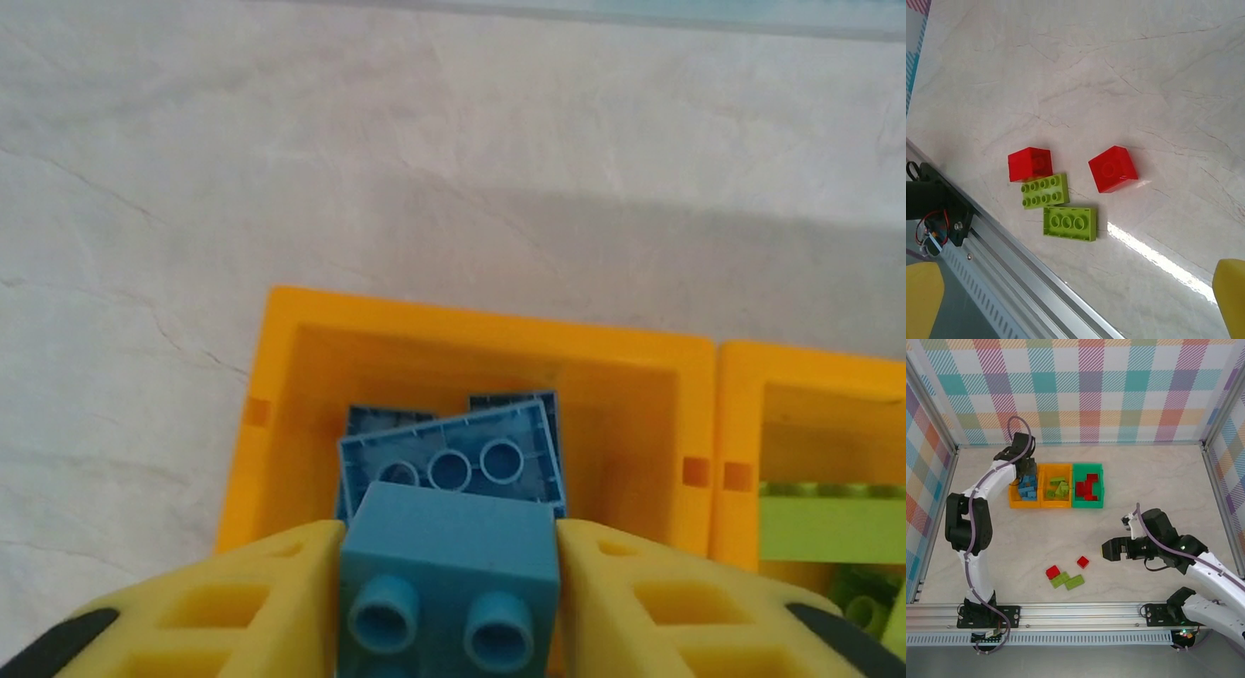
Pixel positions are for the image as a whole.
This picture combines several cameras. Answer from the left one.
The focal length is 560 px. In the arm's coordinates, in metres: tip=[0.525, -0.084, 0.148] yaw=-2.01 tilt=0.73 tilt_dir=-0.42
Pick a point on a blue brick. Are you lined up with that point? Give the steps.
Blue brick: pixel (450, 544)
Spot straight below the gripper: (449, 550)
Error right in the image ≈ 0.001 m
Error up in the image ≈ 0.003 m
Image right, in the arm's axes = (cos(yaw), sin(yaw)) = (cos(-2.01), sin(-2.01)) = (-0.425, -0.905)
Image up, in the arm's axes = (-sin(yaw), cos(yaw)) = (0.905, -0.425)
Move = error right × image right + error up × image up = 0.001 × (-0.425, -0.905) + 0.003 × (0.905, -0.425) = (0.002, -0.002) m
Goal = tip + move = (0.525, -0.084) + (0.002, -0.002) = (0.527, -0.086) m
Distance to move = √(0.002² + (-0.002)²) = 0.003 m
Lined up (within 0.02 m)? 0.003 < 0.02, so yes
